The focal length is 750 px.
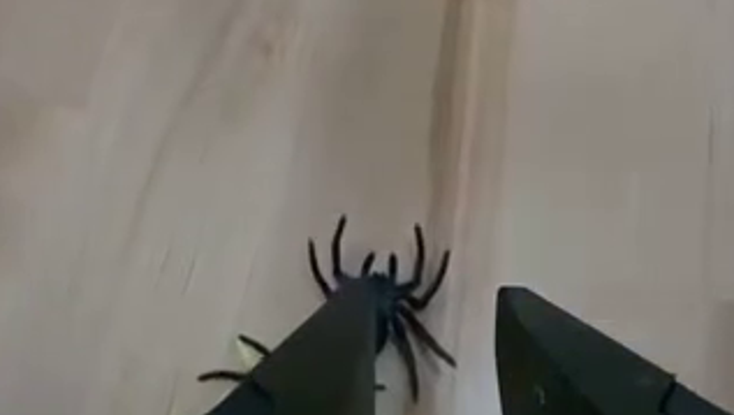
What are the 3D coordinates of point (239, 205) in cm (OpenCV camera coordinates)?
(-2.5, -0.1, 14.9)

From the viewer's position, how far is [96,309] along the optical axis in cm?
14.0

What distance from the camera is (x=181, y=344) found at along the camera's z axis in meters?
0.138

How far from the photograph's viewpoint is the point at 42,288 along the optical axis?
0.140 m

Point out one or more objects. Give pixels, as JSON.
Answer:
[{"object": "black spider", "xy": [376, 279]}]

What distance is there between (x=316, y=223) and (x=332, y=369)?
0.240 feet

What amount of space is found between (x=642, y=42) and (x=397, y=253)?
0.078m

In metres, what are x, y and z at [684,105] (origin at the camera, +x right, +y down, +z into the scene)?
(0.071, -0.023, 0.166)

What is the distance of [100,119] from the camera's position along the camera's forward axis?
0.154m

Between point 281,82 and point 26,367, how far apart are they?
0.075 m

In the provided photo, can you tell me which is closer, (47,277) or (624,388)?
(624,388)

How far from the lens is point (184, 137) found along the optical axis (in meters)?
0.154

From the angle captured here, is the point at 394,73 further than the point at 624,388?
Yes

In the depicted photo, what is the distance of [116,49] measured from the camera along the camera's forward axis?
0.161m

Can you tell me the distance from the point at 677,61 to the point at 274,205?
9.8cm

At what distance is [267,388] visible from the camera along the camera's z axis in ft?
0.239

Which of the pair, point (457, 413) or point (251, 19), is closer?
point (457, 413)

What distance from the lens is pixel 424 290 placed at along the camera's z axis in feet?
0.477
